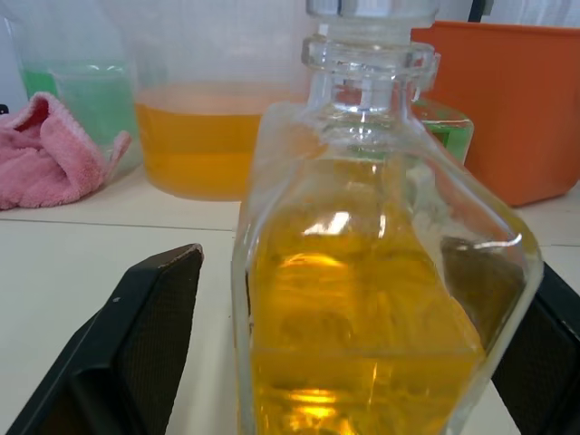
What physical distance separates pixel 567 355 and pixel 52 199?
32.1cm

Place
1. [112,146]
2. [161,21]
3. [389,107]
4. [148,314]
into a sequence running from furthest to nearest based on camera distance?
[112,146] → [161,21] → [389,107] → [148,314]

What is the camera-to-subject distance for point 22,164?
0.290 m

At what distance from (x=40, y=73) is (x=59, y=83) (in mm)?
56

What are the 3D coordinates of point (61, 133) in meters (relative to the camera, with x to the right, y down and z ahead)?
(-0.192, -0.070, 0.297)

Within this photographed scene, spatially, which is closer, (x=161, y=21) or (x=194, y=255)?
(x=194, y=255)

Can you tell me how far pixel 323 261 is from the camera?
79mm

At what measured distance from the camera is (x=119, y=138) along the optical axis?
1.016ft

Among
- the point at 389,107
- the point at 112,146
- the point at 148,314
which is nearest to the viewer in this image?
the point at 148,314

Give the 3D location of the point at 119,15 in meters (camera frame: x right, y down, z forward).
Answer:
(-0.126, -0.149, 0.262)

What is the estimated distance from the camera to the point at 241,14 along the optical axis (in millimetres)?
251

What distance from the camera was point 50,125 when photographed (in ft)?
0.978

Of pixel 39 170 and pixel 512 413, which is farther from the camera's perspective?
pixel 39 170

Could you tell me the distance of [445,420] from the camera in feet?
0.232

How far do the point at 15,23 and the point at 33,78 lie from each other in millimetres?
49

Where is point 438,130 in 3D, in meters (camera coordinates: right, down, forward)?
(0.103, -0.060, 0.245)

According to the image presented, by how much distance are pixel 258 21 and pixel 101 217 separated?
19.2cm

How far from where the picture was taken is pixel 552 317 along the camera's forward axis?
63mm

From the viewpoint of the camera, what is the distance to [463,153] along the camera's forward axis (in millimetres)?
261

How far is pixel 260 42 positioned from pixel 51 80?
225mm

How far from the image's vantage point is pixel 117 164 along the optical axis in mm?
313

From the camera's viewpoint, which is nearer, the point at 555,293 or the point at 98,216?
the point at 555,293
